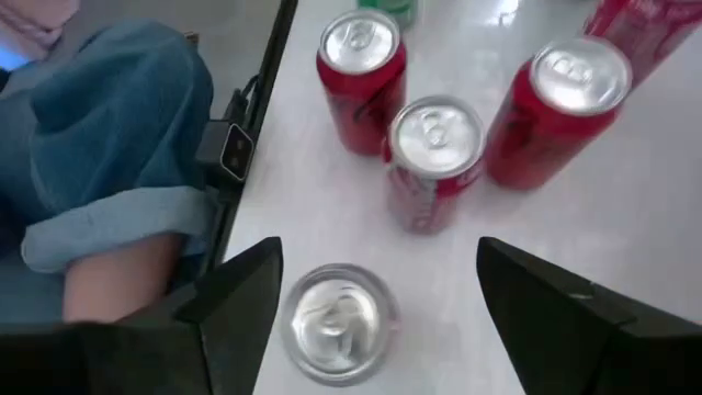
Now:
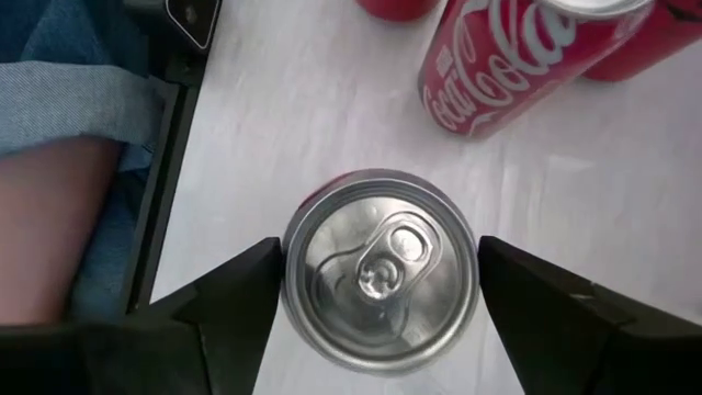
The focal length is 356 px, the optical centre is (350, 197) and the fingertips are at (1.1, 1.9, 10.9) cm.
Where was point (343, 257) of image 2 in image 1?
[314, 313]
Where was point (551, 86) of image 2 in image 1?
[444, 207]
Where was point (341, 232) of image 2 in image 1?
[313, 299]
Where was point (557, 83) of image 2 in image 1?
[449, 206]
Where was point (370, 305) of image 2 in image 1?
[329, 339]
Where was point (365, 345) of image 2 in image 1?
[327, 364]
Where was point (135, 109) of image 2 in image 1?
[198, 213]
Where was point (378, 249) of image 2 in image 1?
[332, 309]
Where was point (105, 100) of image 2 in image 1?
[180, 207]
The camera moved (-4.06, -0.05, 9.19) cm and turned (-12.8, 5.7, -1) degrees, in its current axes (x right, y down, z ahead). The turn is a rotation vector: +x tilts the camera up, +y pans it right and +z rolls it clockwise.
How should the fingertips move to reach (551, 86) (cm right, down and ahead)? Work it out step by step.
Match in image 1: (444, 207)
Lens distortion: small
Corrected for the turn = (444, 207) rotated by (12.8, -5.7, 1) degrees = (409, 128)
Disparity in x = 409 - 551 = -142 px
Pixels from centre = 409 - 350 = 59 px
Depth = (focal length * move right - pixels from centre * move ahead) / disparity = (356 * (-4.06) - 59 * 9.19) / (-142) = (-1445.36 - 542.21) / (-142) = -1987.57 / (-142) = 14.0 cm
Right of the camera = (x - centre x) * depth / focal length = (551 - 350) * 14.0 / 356 = 7.9 cm
Down from the camera = (y - centre y) * depth / focal length = (86 - 197) * 14.0 / 356 = -4.4 cm
Offset = (right, down, depth) - fingertips = (7.9, -4.4, 14.0) - (1.1, 1.9, 10.9) = (6.8, -6.3, 3.1) cm
Between the fingers? no
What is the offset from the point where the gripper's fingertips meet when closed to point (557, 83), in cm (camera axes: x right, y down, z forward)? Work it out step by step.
Match in image 1: (449, 206)
Lens distortion: small
Corrected for the turn = (449, 206) rotated by (12.8, -5.7, 1) degrees = (414, 128)
Disparity in x = 414 - 557 = -143 px
Pixels from centre = 414 - 350 = 64 px
Depth = (focal length * move right - pixels from centre * move ahead) / disparity = (356 * (-4.06) - 64 * 9.19) / (-143) = (-1445.36 - 588.16) / (-143) = -2033.52 / (-143) = 14.2 cm
Right of the camera = (x - centre x) * depth / focal length = (557 - 350) * 14.2 / 356 = 8.3 cm
Down from the camera = (y - centre y) * depth / focal length = (83 - 197) * 14.2 / 356 = -4.5 cm
Offset = (right, down, depth) - fingertips = (8.3, -4.5, 14.2) - (1.1, 1.9, 10.9) = (7.2, -6.4, 3.3) cm
Between the fingers? no
